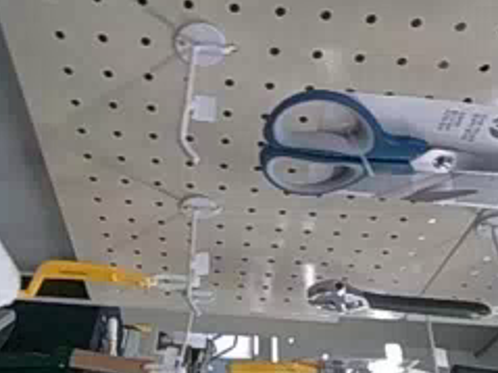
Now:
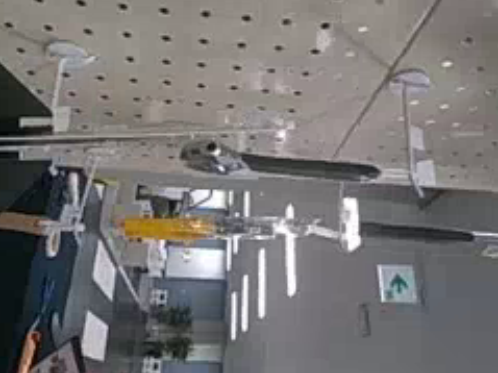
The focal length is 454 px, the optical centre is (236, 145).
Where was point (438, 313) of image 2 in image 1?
out of view
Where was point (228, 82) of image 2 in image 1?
[332, 228]
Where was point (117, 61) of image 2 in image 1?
[239, 212]
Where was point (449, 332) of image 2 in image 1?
out of view
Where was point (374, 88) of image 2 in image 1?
[463, 231]
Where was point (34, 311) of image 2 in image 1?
out of view
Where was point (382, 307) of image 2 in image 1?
out of view
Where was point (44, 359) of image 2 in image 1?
out of view
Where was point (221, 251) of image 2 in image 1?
out of view
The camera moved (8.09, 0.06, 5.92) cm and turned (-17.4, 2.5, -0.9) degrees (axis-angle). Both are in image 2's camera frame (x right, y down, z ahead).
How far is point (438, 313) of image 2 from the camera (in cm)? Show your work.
In image 1: out of view, so can't triangulate
Estimated depth ≈ 233.5 cm
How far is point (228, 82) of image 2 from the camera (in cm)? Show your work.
In image 1: (332, 228)
Lens distortion: small
Without the rotation = (332, 228) rotated by (17.4, -2.5, 0.9) degrees = (310, 90)
Shift in x = 310 - 228 = 82 px
Pixels from centre = 310 - 236 = 74 px
Depth = (focal length × move right - pixels from centre × move ahead) / shift = (454 × 8.09 - 74 × 5.92) / 82 = (3672.86 - 438.08) / 82 = 3234.78 / 82 = 39.4 cm
